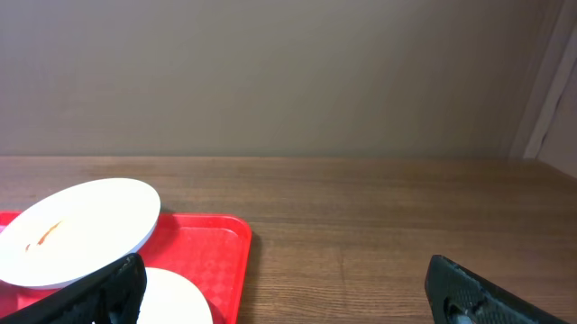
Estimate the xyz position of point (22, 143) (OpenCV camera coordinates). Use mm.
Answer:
(-574, -38, 630)

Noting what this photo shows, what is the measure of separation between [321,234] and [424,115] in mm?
360

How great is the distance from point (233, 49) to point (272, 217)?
1.051ft

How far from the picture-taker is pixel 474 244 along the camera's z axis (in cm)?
37.8

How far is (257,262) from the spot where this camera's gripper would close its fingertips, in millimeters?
270

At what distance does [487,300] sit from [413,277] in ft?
0.969

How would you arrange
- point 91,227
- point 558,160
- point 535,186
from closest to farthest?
1. point 91,227
2. point 535,186
3. point 558,160

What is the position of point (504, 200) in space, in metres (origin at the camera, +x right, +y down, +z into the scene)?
(0.357, 0.064, 0.473)

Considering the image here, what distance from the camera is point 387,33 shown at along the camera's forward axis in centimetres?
52.6

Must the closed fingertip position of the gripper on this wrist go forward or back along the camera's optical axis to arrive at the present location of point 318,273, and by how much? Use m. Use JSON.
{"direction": "forward", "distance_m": 0.239}

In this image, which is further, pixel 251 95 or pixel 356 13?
pixel 251 95

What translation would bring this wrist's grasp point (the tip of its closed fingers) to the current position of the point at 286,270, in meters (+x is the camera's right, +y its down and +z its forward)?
(0.001, 0.092, 0.242)

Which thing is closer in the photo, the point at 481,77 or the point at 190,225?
the point at 190,225

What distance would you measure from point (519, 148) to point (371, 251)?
0.490 m

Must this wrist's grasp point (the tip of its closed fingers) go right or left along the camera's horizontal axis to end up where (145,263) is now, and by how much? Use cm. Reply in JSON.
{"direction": "left", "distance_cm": 16.6}

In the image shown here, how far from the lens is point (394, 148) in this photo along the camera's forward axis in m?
0.626

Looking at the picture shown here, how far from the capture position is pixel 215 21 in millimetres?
521

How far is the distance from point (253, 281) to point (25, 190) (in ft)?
1.505

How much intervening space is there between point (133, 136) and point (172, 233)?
32.1 centimetres

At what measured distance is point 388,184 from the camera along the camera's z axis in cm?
51.9

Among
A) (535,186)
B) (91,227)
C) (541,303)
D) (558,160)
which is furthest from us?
(558,160)

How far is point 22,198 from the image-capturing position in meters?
0.477

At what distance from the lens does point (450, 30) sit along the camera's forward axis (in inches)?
20.56

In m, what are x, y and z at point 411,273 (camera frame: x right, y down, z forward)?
(0.144, 0.129, 0.333)

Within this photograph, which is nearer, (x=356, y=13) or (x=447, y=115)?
(x=356, y=13)

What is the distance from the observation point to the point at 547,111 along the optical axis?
0.576m

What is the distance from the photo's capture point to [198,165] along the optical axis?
23.23 inches
